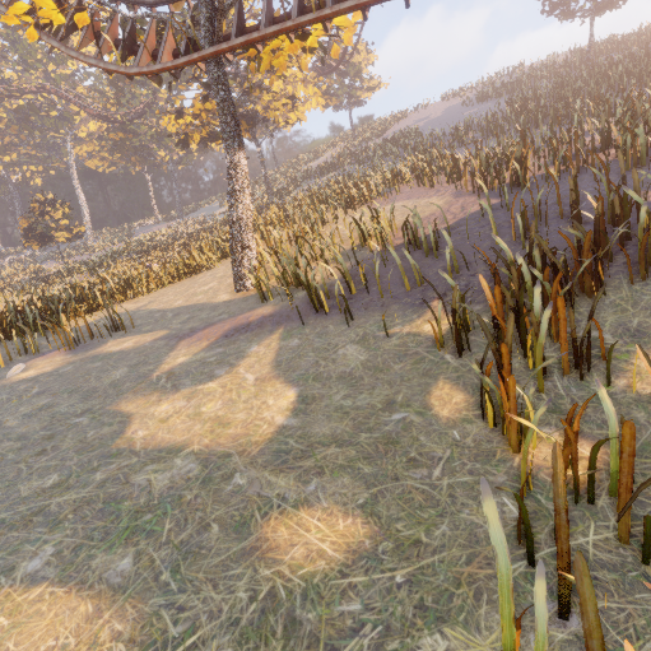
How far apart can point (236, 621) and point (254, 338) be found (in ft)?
20.3

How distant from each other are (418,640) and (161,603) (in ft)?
6.07

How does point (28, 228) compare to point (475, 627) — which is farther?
point (28, 228)

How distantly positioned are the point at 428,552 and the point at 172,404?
14.9 ft

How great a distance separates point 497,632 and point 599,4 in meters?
51.6

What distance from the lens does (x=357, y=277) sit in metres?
10.1

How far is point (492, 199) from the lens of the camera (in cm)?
1239

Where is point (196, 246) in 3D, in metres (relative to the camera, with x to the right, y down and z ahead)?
(-8.62, -5.25, 26.58)

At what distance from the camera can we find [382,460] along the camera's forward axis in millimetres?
4237

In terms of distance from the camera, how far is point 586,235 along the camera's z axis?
5406 millimetres

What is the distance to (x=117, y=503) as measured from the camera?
4.15 meters

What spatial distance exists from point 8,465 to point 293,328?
5.23 m

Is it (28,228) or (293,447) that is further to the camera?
(28,228)

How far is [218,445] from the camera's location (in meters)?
4.97

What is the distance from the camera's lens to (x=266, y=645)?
2607 millimetres

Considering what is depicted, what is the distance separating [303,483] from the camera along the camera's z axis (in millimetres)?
4069

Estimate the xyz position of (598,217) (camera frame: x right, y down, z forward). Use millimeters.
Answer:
(3760, -1504, 5889)

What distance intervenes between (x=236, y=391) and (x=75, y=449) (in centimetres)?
233

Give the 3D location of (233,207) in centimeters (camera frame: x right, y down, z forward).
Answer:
(-272, -347, 1178)

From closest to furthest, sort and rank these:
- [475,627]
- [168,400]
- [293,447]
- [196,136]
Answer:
[475,627]
[293,447]
[168,400]
[196,136]

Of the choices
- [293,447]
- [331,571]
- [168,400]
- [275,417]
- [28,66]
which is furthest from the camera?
[28,66]

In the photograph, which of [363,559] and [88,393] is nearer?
[363,559]

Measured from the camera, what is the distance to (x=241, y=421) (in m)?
5.47
